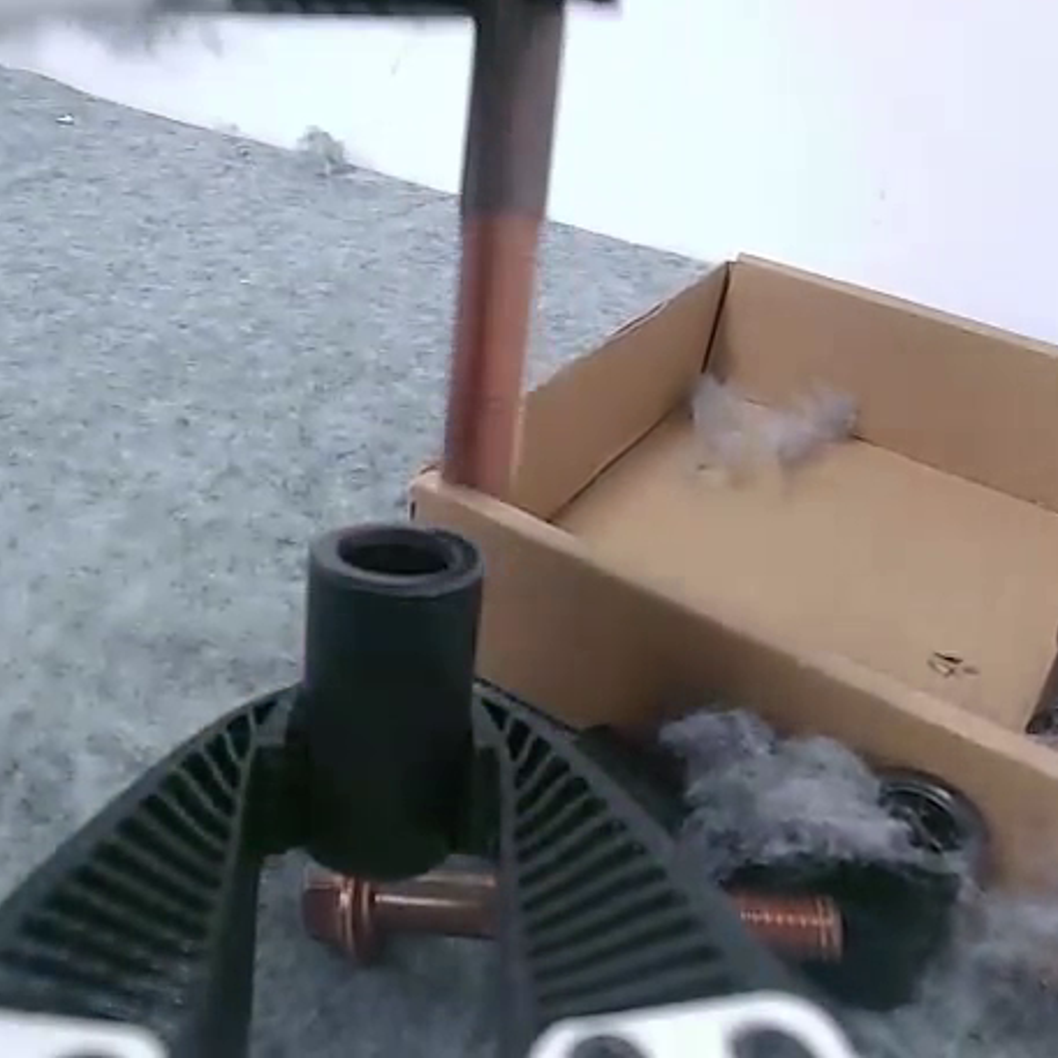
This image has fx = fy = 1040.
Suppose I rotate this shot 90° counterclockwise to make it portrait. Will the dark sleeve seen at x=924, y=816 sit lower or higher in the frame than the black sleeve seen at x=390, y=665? higher
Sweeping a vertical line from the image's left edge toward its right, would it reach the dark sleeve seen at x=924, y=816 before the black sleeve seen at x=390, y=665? no
